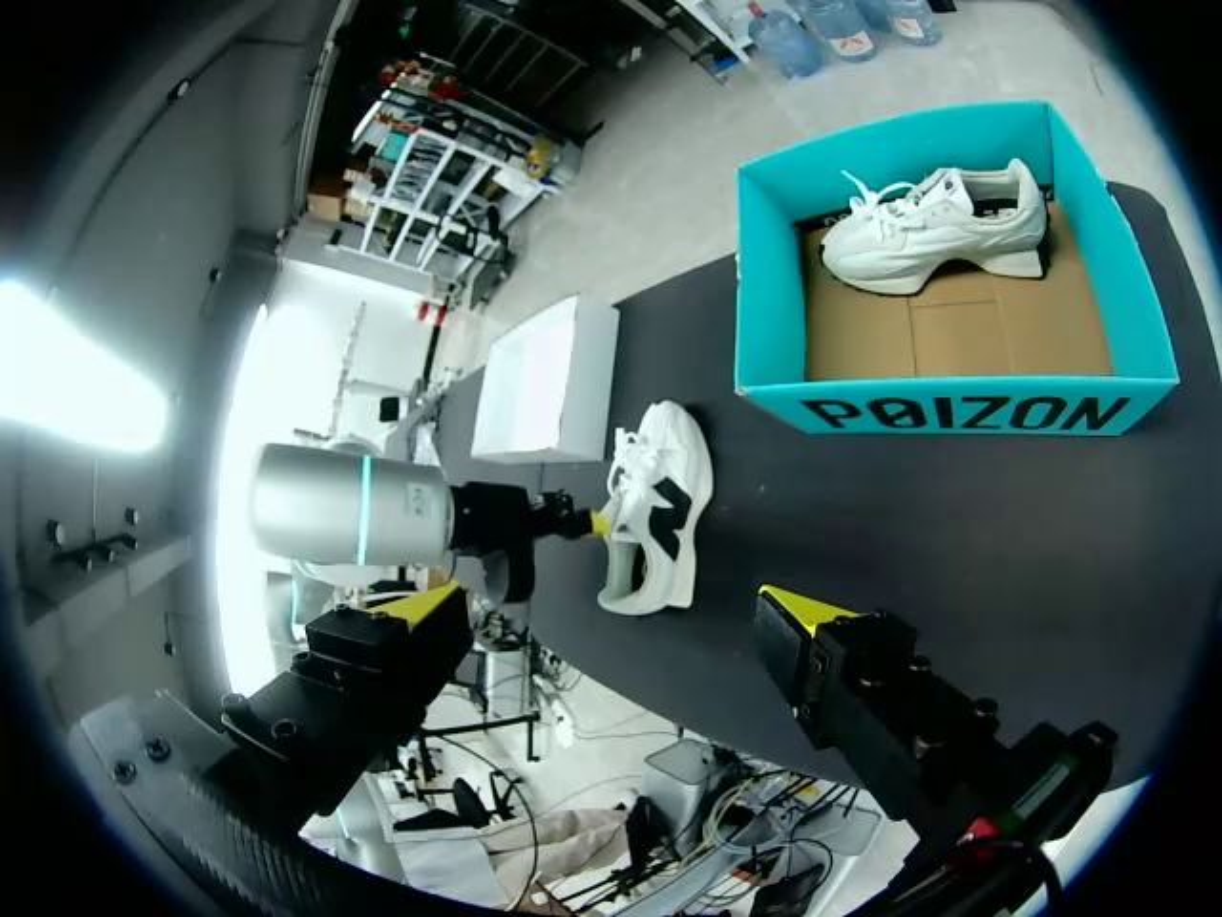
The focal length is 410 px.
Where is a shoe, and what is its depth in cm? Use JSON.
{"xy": [659, 482], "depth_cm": 50.9}
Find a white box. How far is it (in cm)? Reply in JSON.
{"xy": [545, 400], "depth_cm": 88.1}
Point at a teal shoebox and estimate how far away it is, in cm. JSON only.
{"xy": [795, 186], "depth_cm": 37.2}
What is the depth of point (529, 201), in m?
3.211
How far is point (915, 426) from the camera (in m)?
0.310
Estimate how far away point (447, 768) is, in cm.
299.5
